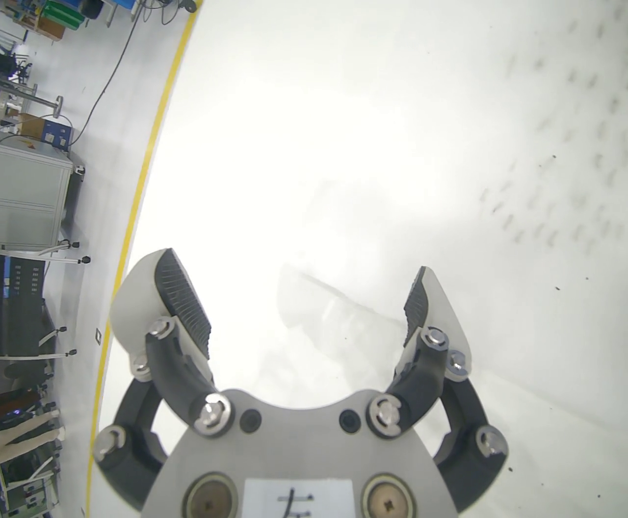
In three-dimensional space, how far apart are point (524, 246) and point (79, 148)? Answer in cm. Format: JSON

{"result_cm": 351.3}

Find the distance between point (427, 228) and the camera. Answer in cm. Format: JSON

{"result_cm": 13.8}

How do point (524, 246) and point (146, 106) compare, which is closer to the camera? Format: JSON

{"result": "point (524, 246)"}

